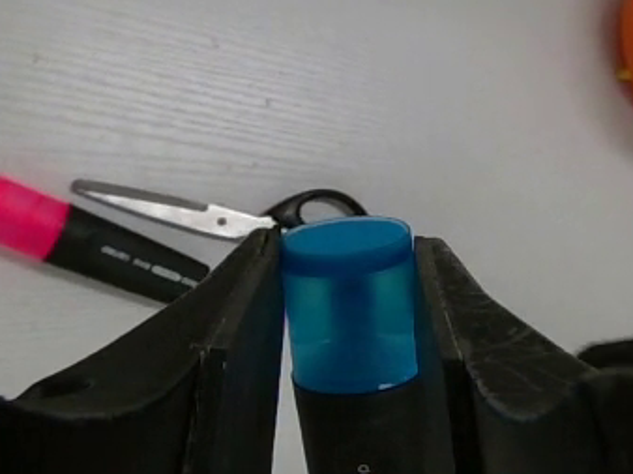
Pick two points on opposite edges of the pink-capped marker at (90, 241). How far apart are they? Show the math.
True size ~ 2.5 cm
Opposite edges: (77, 272), (101, 217)
Size in the image = sqrt((101 - 77)**2 + (272 - 217)**2) = 60 px
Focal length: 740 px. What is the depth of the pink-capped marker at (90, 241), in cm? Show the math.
Distance = focal length * true size / size in the image = 740 * 2.5 / 60 = 30.8 cm
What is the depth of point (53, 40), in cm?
33.3
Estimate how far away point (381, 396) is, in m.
0.15
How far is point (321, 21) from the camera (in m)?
0.42
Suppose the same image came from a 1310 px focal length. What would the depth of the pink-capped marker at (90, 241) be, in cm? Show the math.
Distance = focal length * true size / size in the image = 1310 * 2.5 / 60 = 54.6 cm
